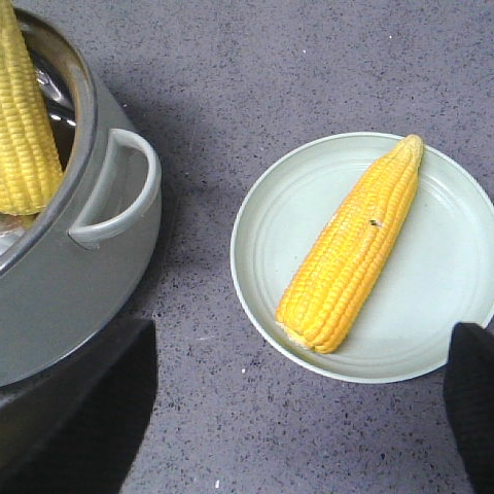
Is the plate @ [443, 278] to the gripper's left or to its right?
Right
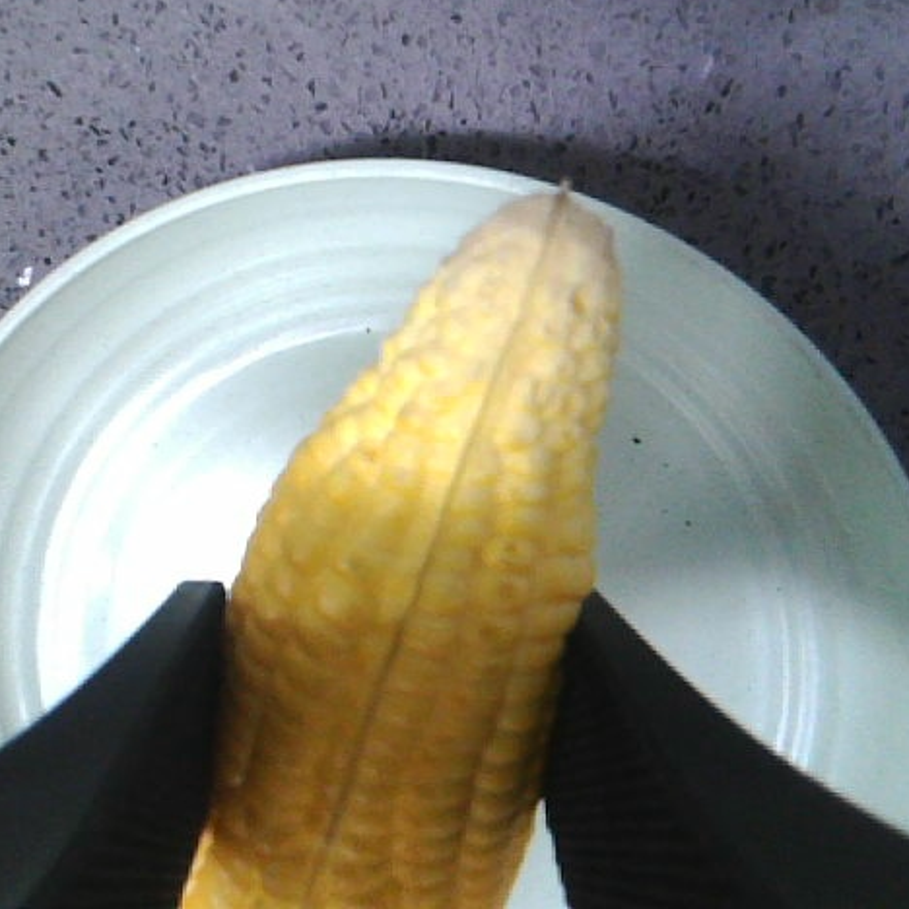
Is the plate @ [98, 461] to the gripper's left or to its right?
Left
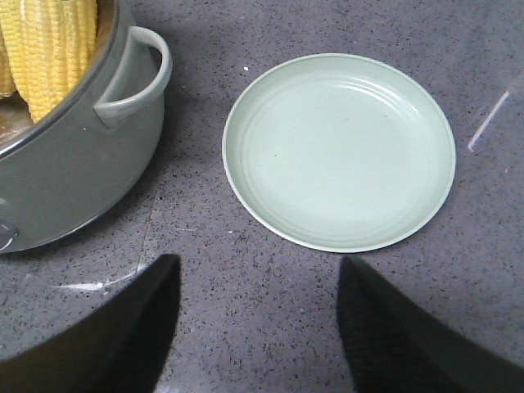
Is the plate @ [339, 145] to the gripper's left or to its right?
Right
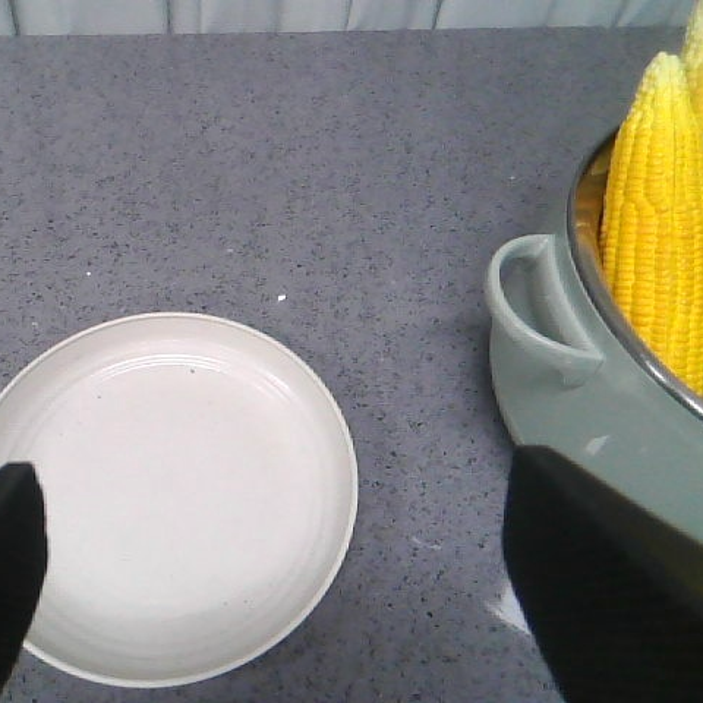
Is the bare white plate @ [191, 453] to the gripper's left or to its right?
Left
